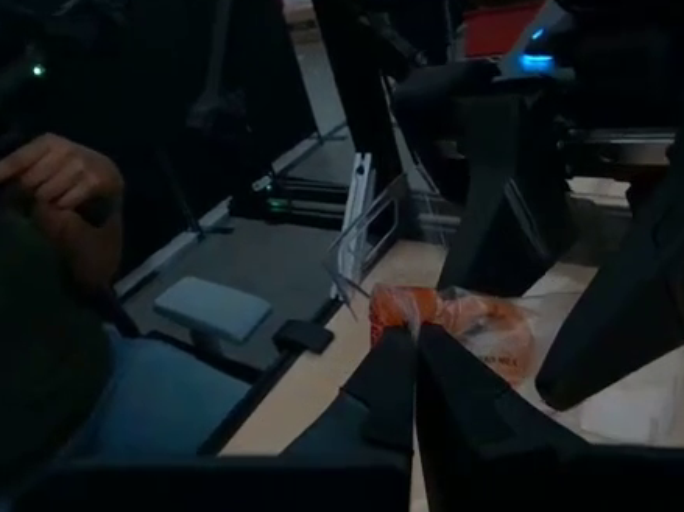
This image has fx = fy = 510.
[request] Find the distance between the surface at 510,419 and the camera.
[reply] approximately 65 mm
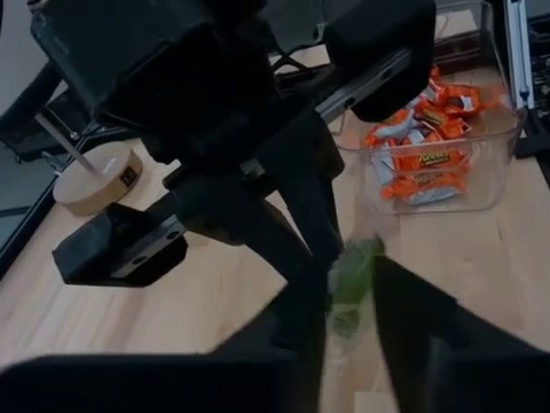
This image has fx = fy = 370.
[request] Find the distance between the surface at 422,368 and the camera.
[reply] approximately 71 mm
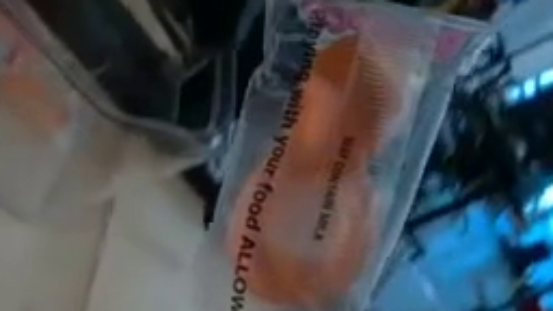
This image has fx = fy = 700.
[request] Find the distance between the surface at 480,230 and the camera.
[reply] approximately 4482 mm
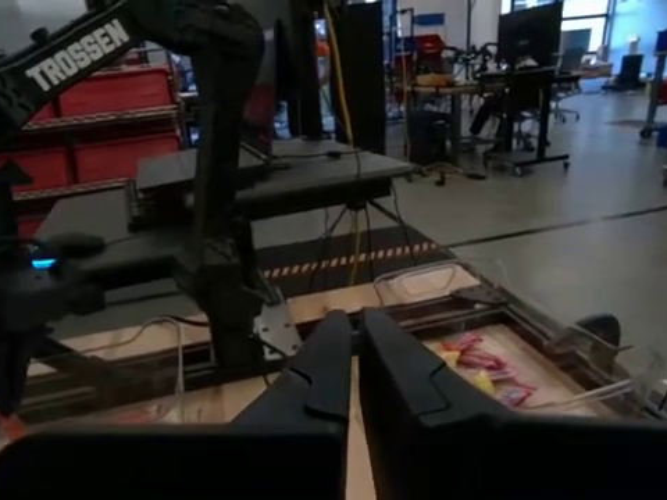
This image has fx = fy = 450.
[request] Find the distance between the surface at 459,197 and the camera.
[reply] approximately 3870 mm
